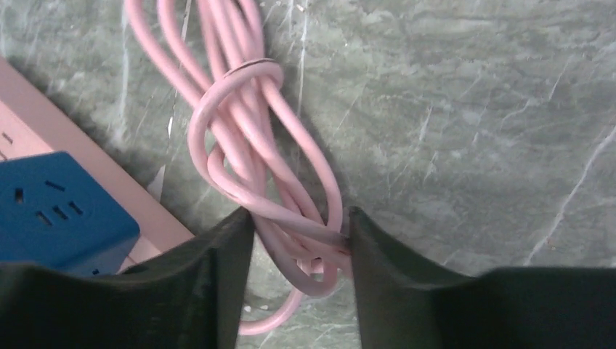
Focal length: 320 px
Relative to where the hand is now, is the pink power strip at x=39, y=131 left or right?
left
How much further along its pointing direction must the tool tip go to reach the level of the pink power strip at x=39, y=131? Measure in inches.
1.6
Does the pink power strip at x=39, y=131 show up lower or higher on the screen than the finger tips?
higher
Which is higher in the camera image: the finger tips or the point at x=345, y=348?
the finger tips
